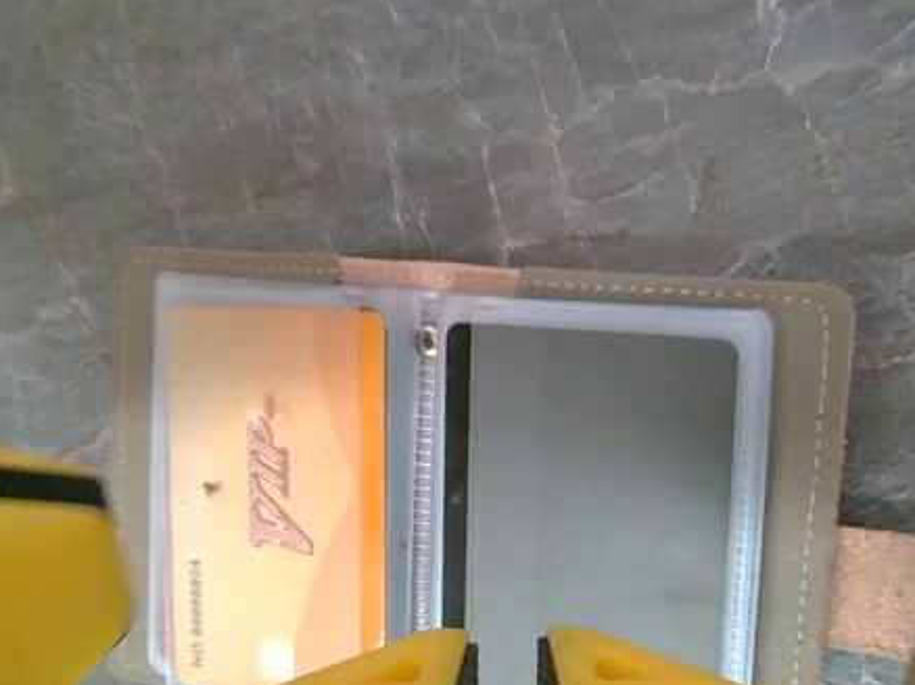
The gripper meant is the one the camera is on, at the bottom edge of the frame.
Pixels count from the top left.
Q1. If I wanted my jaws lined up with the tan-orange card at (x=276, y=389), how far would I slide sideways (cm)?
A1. left 4.8 cm

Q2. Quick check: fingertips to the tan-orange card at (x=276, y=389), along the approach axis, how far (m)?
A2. 0.081 m

